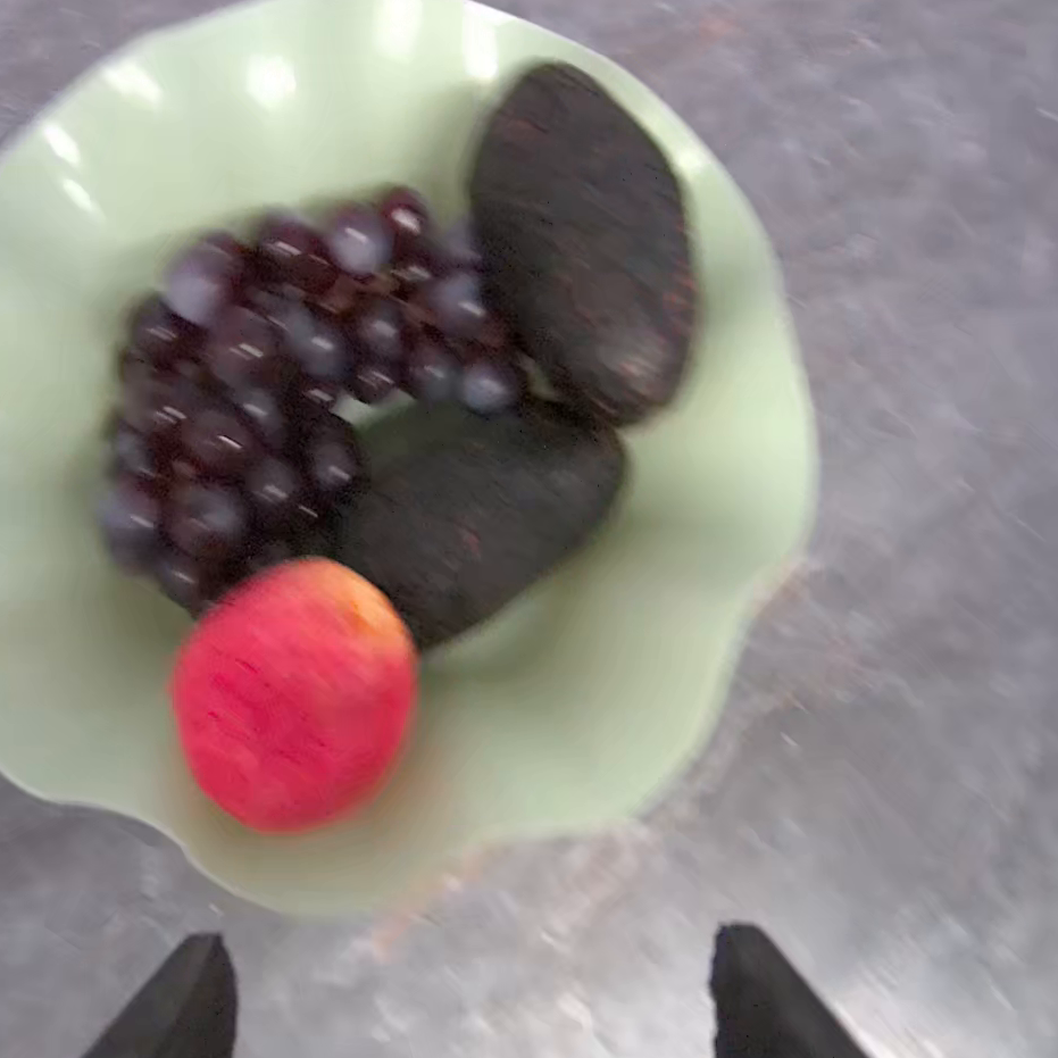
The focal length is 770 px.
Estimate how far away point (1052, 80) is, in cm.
30.1
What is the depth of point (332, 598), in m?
0.167
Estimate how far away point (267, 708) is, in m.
0.153
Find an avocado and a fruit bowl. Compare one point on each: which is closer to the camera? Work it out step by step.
Avocado: pixel (576, 188), depth ~ 17.9 cm
Fruit bowl: pixel (311, 97), depth ~ 22.6 cm
Compare the depths: 17.9 < 22.6
Answer: avocado
